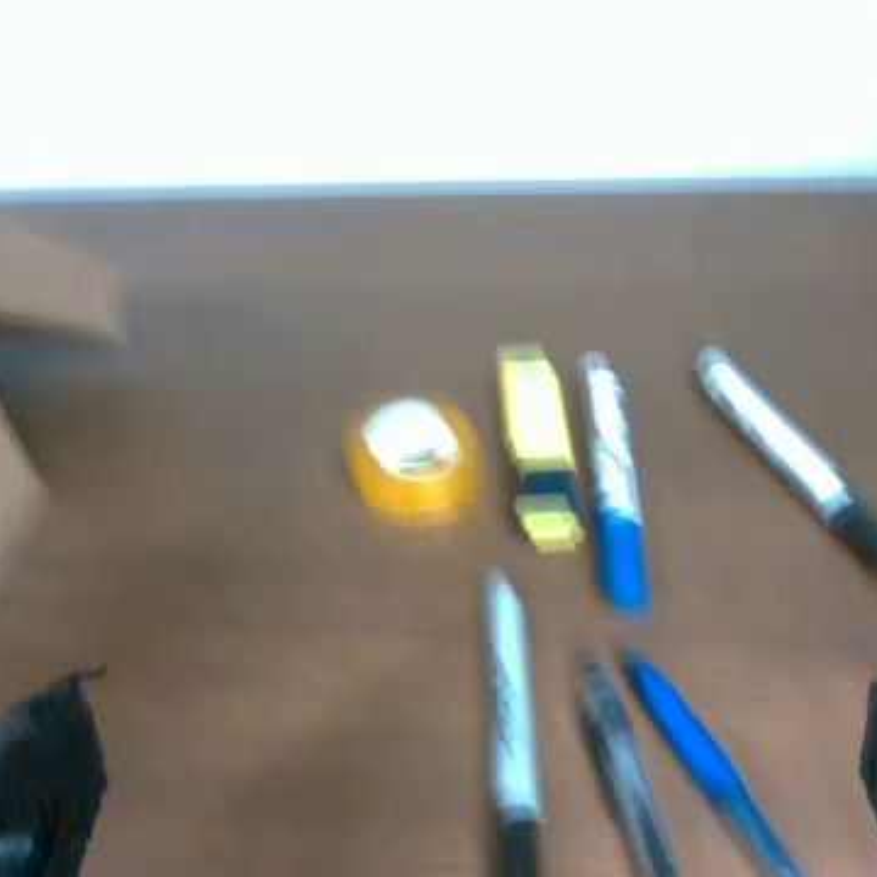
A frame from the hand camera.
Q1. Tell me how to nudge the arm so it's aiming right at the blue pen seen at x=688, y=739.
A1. You point straight at the blue pen seen at x=688, y=739 after moving 0.061 metres to the right and 0.117 metres down.

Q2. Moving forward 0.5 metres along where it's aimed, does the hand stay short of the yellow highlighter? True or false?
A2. false

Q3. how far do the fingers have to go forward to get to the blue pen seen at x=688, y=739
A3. The blue pen seen at x=688, y=739 lies ahead of the gripper tips, along the gripper axis, by 0.113 metres.

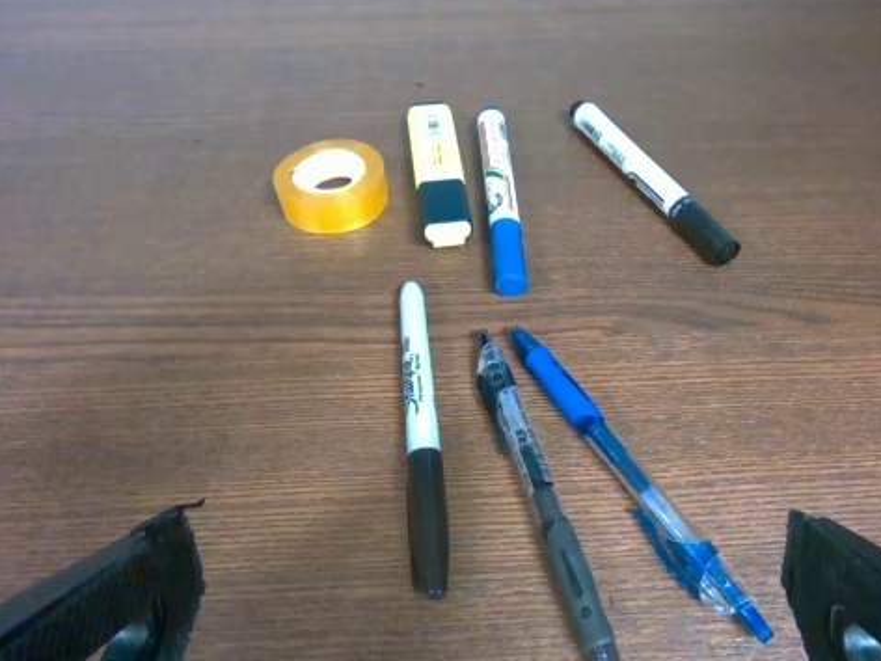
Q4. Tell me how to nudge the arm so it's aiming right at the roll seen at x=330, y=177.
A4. You point straight at the roll seen at x=330, y=177 after moving 0.087 metres to the left and 0.011 metres up.

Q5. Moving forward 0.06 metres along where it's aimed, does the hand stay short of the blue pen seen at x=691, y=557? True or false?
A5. true

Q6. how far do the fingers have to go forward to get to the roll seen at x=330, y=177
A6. The roll seen at x=330, y=177 lies ahead of the gripper tips, along the gripper axis, by 0.239 metres.

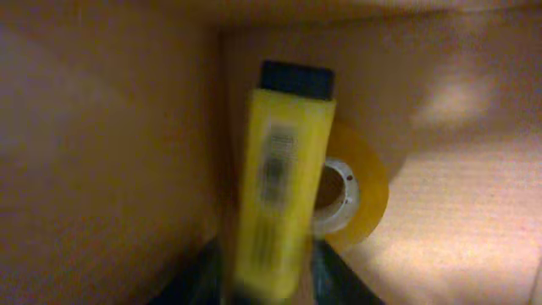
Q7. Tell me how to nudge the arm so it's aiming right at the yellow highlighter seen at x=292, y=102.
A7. You point straight at the yellow highlighter after moving 0.007 metres to the right and 0.052 metres up.

